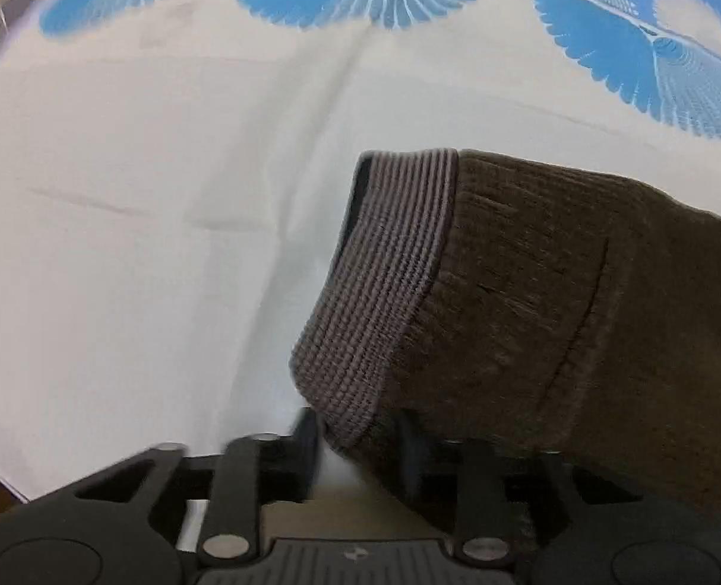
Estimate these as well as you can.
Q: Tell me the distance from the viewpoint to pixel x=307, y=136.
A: 25.4 centimetres.
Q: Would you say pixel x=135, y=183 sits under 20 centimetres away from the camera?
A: No.
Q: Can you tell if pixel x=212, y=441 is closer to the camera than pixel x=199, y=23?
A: Yes.
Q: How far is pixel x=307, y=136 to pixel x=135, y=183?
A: 11.6 centimetres.
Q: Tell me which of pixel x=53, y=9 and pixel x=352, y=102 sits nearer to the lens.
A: Pixel x=352, y=102.
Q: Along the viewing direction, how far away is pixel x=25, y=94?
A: 29.9 centimetres.
